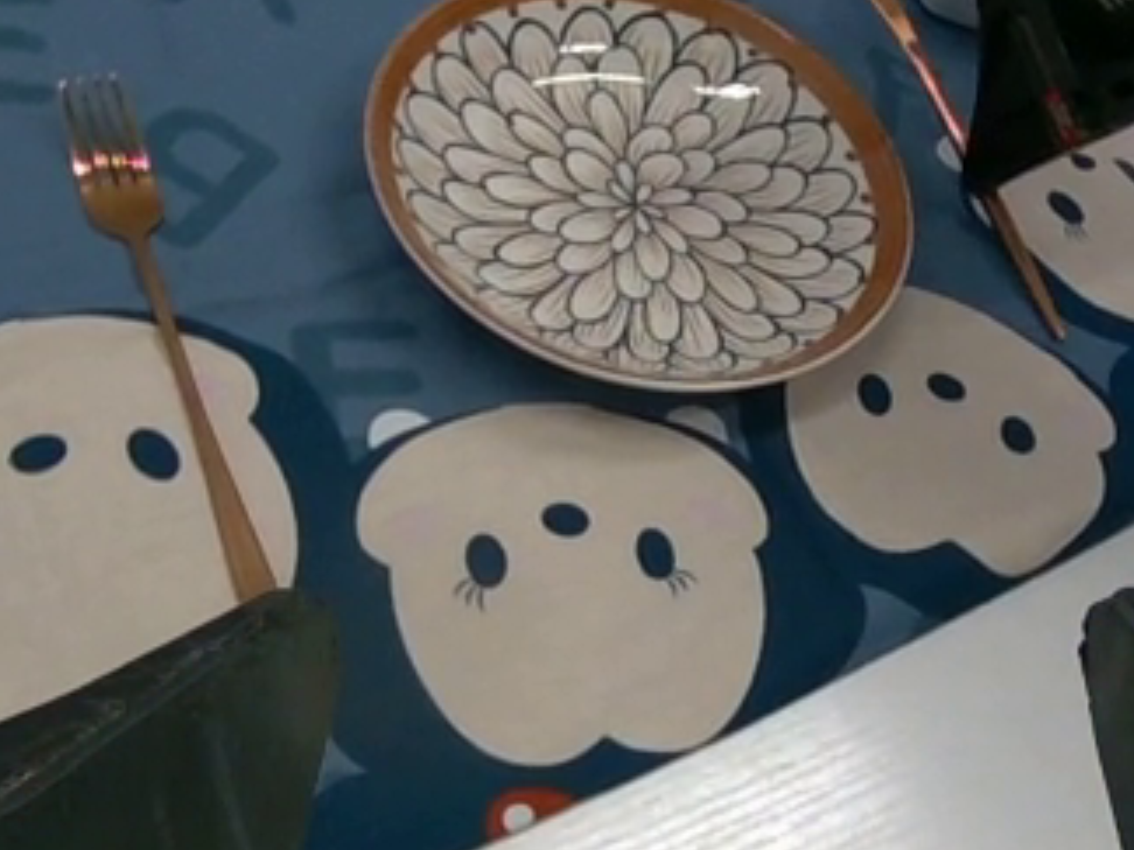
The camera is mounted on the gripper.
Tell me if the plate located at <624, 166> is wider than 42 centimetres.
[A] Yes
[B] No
B
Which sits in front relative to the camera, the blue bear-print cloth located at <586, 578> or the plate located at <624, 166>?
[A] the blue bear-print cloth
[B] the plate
A
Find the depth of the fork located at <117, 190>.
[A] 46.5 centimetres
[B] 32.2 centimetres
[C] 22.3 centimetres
A
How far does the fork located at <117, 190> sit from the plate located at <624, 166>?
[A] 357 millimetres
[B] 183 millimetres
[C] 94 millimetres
B
